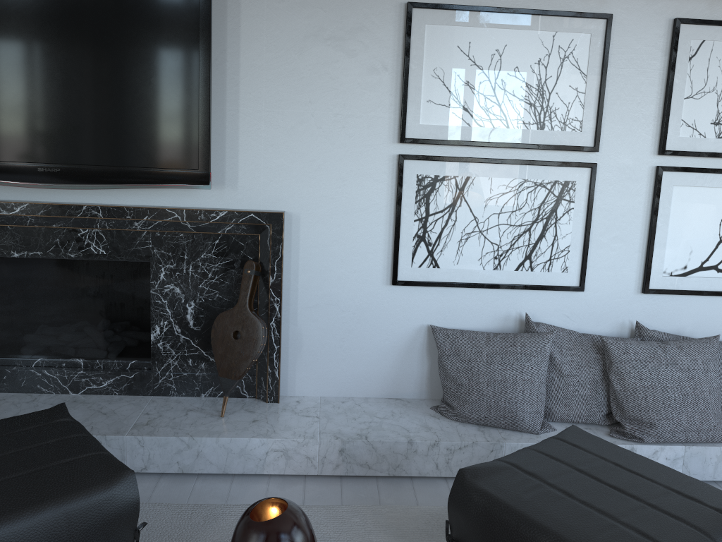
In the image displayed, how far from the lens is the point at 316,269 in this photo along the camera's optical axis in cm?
250

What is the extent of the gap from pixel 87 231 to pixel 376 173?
3.73 ft

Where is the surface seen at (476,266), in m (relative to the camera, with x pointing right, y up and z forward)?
(0.47, -0.08, 2.52)

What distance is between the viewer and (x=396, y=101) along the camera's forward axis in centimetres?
242

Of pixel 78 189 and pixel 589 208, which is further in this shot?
pixel 589 208

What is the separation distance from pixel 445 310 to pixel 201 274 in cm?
99

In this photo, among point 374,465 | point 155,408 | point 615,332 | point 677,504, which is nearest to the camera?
point 677,504

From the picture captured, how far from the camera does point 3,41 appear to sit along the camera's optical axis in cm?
220

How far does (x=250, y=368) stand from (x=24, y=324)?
0.91 m

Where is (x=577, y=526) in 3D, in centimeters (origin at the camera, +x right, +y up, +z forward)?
(48, -62, 139)

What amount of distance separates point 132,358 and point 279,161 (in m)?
1.00

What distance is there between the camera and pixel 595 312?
2.59 meters

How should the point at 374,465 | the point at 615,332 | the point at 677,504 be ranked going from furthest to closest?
the point at 615,332
the point at 374,465
the point at 677,504

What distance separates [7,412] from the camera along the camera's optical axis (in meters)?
2.31

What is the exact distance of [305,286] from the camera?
2.51 meters

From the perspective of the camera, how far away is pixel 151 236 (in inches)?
95.2

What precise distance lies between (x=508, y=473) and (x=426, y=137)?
1.30 metres

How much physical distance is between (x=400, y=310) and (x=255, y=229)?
671 mm

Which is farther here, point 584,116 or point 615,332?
point 615,332

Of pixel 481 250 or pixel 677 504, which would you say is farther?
pixel 481 250

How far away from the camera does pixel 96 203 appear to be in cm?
241

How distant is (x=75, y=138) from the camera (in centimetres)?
226

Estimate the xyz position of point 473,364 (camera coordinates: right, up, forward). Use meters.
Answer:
(0.43, -0.46, 2.40)
